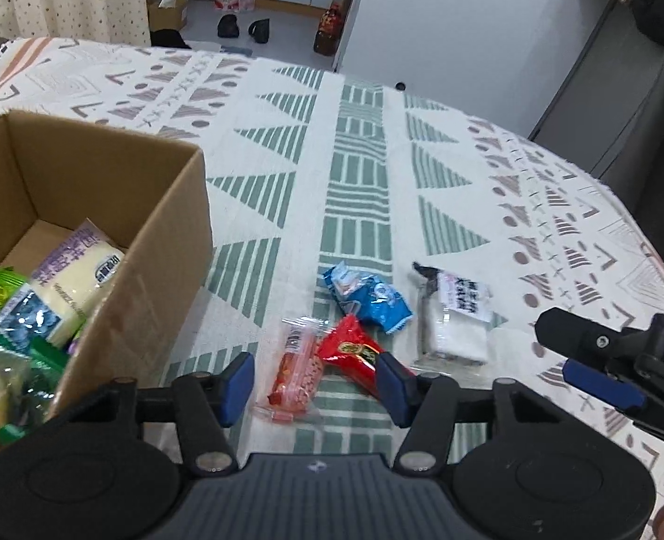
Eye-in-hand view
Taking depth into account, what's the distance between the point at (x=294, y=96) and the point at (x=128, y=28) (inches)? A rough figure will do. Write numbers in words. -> twenty-two inches
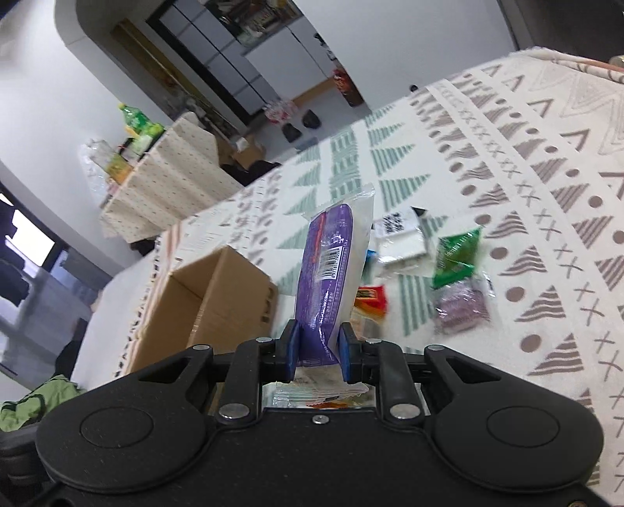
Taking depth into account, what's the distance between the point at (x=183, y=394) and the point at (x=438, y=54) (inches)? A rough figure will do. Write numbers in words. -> sixty-three inches
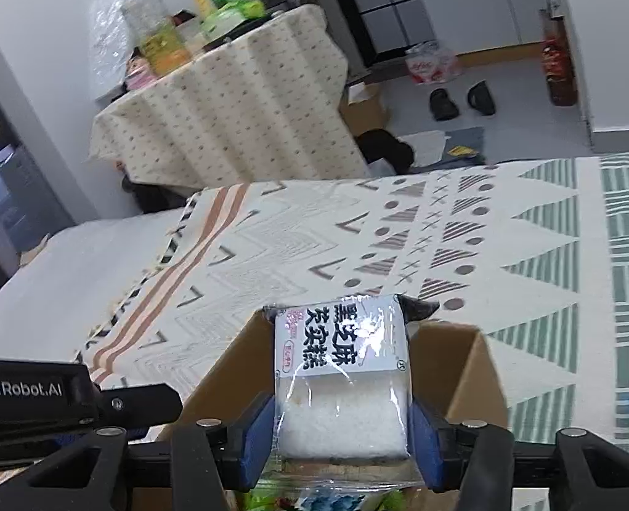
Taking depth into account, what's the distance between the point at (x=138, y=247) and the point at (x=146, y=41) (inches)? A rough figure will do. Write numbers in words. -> sixteen inches
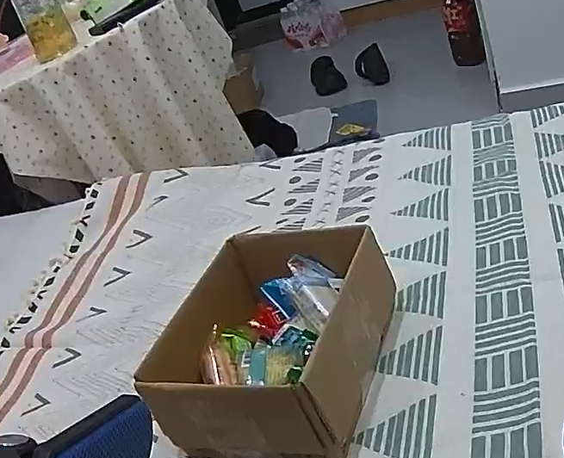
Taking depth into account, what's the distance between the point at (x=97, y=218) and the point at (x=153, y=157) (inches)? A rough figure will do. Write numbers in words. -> nine inches
